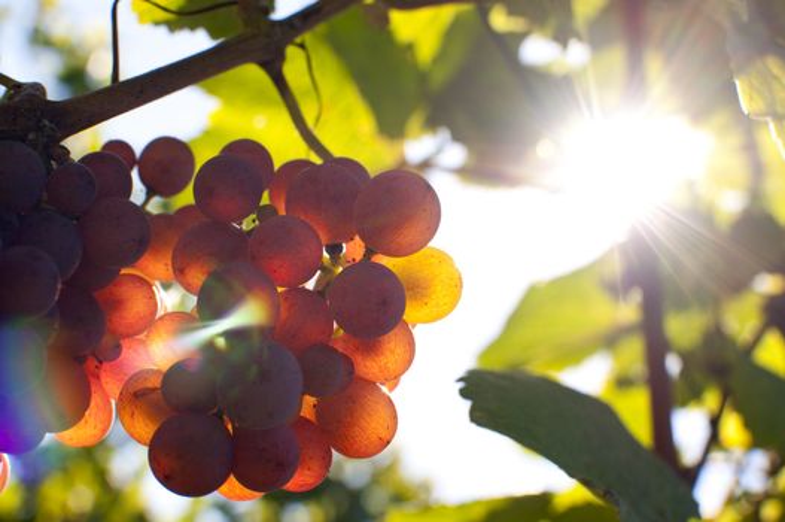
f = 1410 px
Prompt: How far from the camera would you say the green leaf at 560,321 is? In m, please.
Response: Its depth is about 0.477 m.

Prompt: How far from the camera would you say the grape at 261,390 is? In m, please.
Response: Its depth is about 0.233 m.

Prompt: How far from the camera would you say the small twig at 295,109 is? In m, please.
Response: Its depth is about 0.284 m.

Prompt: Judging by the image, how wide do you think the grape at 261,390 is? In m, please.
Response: I'd say 0.014 m.

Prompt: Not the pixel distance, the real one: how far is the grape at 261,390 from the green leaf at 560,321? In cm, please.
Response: roughly 25.6 cm

